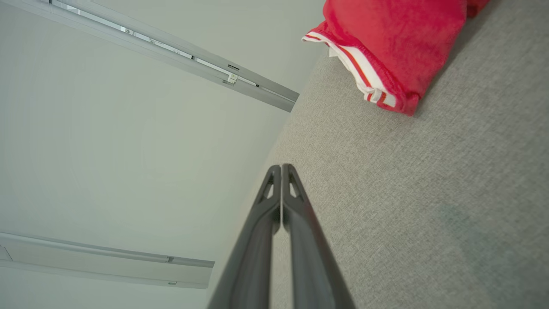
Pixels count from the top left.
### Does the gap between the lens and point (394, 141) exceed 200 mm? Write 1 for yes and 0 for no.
0

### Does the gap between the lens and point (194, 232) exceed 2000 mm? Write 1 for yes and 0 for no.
0

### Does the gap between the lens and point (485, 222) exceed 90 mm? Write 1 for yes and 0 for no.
1

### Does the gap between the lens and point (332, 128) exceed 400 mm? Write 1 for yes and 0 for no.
0

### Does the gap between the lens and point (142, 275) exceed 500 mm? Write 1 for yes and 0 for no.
1

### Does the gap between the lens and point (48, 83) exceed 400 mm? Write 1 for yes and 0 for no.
1

